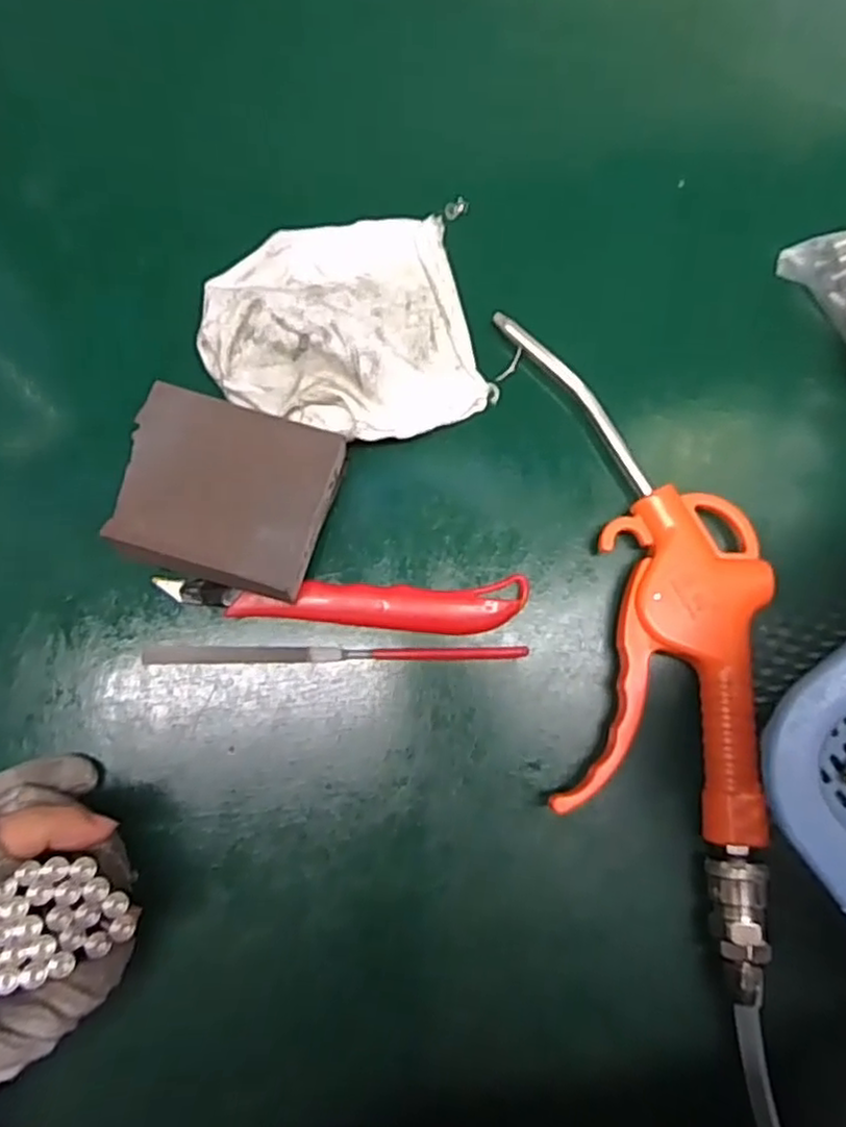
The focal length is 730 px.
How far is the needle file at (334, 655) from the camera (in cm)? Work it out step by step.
Edges: (140, 655), (528, 655)
Physical size ≈ 16.3 cm
Size in the image = 528 − 140 = 388 px
Distance from the camera = focal length × physical size / size in the image = 730 × 16.3 / 388 = 30.7 cm
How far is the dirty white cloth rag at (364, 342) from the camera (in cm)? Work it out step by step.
Edges: (195, 340), (472, 342)
Physical size ≈ 11.9 cm
Size in the image = √((472 − 195)² + (342 − 340)²) = 277 px
Distance from the camera = focal length × physical size / size in the image = 730 × 11.9 / 277 = 31.4 cm
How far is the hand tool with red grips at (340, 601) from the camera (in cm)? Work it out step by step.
Edges: (170, 597), (529, 595)
Physical size ≈ 14.8 cm
Size in the image = √((529 − 170)² + (597 − 595)²) = 359 px
Distance from the camera = focal length × physical size / size in the image = 730 × 14.8 / 359 = 30.1 cm
